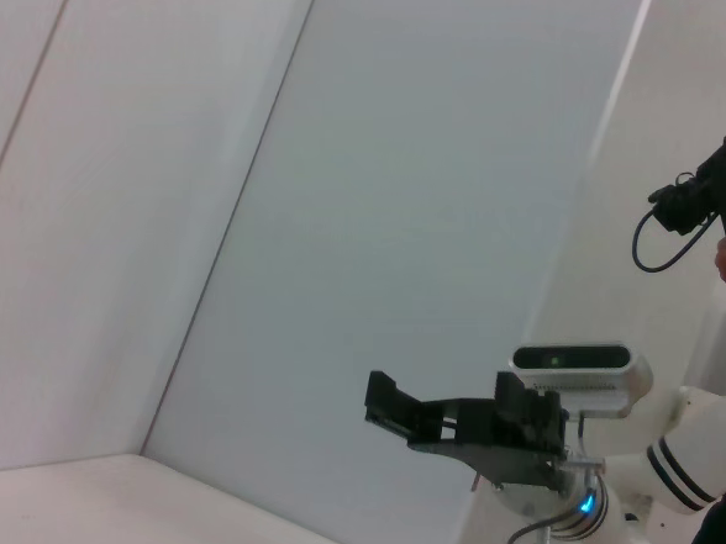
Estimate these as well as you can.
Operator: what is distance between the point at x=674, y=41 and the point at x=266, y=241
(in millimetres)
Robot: About 1310 mm.
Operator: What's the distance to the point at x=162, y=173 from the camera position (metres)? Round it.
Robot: About 0.76 m.
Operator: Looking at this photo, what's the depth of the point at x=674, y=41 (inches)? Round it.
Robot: About 70 in.
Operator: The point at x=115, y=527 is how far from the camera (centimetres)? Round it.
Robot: About 66 cm.
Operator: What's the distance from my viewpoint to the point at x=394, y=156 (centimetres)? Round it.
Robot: About 88 cm.
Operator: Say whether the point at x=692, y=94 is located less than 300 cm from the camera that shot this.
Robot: Yes.
